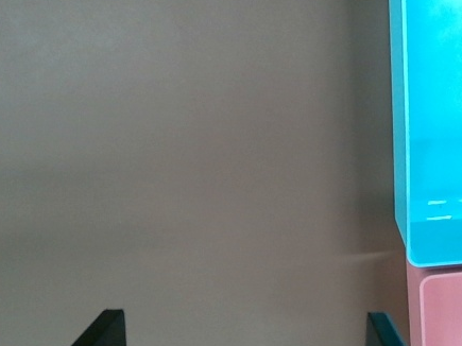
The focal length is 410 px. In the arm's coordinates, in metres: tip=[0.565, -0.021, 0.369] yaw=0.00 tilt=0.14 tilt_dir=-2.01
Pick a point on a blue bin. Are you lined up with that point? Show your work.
Blue bin: pixel (398, 107)
Going straight down, the gripper lands at: (282, 151)
Gap right in the picture ≈ 0.129 m
Gap up in the picture ≈ 0.059 m
Picture right, in the arm's axes = (cos(yaw), sin(yaw)) = (cos(0.00), sin(0.00)) = (1.000, 0.000)
Picture up, in the arm's axes = (-sin(yaw), cos(yaw)) = (0.000, 1.000)
Move = gap right × picture right + gap up × picture up = 0.129 × (1.000, 0.000) + 0.059 × (0.000, 1.000) = (0.129, 0.059) m
Target = tip + move = (0.565, -0.021) + (0.129, 0.059) = (0.694, 0.038) m
Distance to move = √(0.129² + 0.059²) = 0.142 m
Lined up (within 0.02 m)? 0.142 ≥ 0.02, so no
